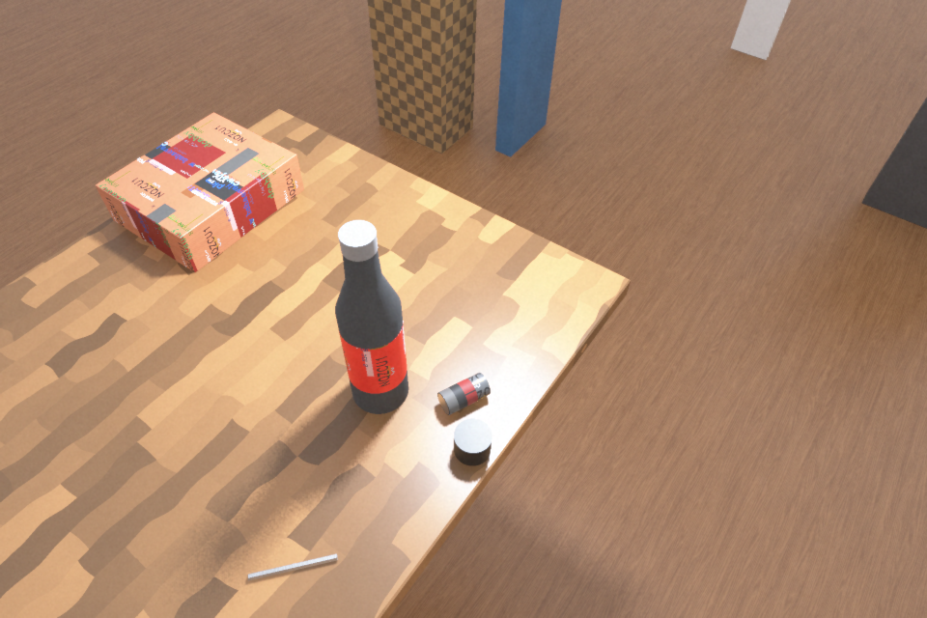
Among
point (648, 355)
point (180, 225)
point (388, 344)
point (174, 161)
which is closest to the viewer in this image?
point (388, 344)

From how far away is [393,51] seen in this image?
2193 mm

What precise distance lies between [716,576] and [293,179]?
123.2 centimetres

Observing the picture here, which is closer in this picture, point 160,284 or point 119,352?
point 119,352

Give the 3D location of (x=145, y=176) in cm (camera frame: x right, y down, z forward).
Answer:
(-39.7, -16.6, 83.3)

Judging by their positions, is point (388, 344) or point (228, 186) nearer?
point (388, 344)

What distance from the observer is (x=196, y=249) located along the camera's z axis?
0.80 metres

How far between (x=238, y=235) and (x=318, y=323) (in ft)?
0.59

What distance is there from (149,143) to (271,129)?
5.457ft

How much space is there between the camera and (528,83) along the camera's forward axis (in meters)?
2.21

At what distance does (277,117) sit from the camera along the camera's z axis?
1.02 m

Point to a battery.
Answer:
(463,393)

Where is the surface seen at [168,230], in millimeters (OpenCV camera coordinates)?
(-341, -91, 774)

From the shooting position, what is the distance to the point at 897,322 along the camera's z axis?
1925 mm

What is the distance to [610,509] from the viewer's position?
155.6 cm

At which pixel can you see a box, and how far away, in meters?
[202, 189], 0.819 meters

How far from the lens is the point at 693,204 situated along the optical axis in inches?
87.89

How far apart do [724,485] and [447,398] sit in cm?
117.1

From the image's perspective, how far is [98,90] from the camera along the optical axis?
102.32 inches
